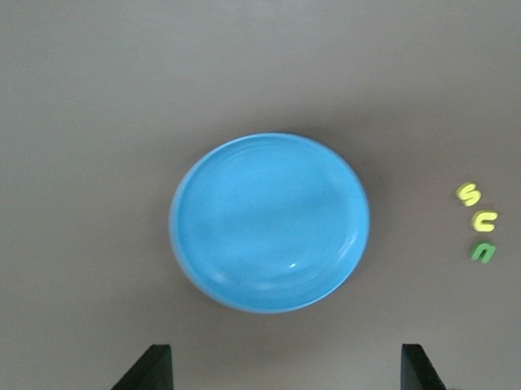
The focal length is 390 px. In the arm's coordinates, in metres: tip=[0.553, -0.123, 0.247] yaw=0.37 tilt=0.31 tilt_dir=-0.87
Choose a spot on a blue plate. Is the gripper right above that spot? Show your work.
Blue plate: at (271, 222)
Going straight down, the gripper lands at: (276, 176)
Gap right in the picture ≈ -0.007 m
Gap up in the picture ≈ -0.050 m
Picture right, in the arm's axes = (cos(yaw), sin(yaw)) = (cos(0.37), sin(0.37)) = (0.932, 0.362)
Picture up, in the arm's axes = (-sin(yaw), cos(yaw)) = (-0.362, 0.932)
Move = gap right × picture right + gap up × picture up = -0.007 × (0.932, 0.362) + (-0.050) × (-0.362, 0.932) = (0.012, -0.049) m
Target = tip + move = (0.553, -0.123) + (0.012, -0.049) = (0.565, -0.172) m
Length of the move = √(0.012² + (-0.049)²) = 0.050 m
Lined up (within 0.02 m)? 0.050 ≥ 0.02, so no
